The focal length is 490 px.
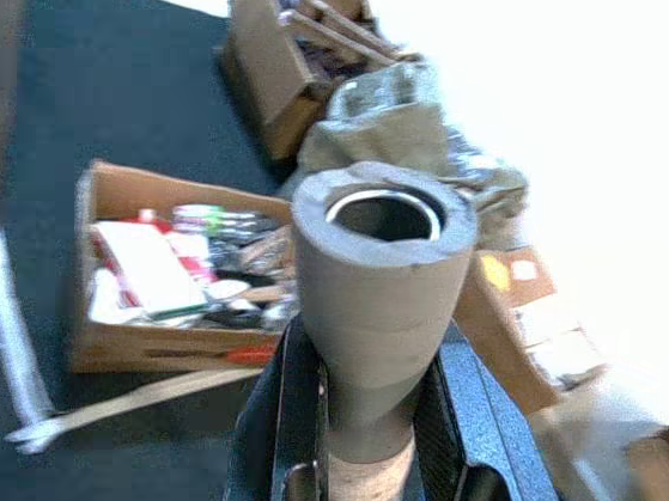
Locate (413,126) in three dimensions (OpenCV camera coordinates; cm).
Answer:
(16.2, -25.7, 100.7)

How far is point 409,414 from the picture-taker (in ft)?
0.288

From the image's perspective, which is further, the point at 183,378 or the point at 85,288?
the point at 183,378

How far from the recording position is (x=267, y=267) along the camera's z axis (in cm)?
103.9

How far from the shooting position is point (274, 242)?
1.055 m

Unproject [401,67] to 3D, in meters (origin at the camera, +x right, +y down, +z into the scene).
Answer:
(0.148, -0.407, 1.085)

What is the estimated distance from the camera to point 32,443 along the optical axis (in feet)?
2.324

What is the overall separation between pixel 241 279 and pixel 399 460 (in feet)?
2.924

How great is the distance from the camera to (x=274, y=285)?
1.013 metres

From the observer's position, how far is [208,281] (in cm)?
89.1

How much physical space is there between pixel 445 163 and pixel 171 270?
647mm

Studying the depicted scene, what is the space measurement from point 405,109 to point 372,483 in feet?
3.087

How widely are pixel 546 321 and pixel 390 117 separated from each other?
64.6cm

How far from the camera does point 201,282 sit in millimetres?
880

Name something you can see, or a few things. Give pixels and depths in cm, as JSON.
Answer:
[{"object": "grey broom handle", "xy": [376, 294], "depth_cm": 6.3}]

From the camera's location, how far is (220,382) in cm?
93.3

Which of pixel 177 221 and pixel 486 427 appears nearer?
pixel 486 427

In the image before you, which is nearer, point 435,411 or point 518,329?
point 435,411
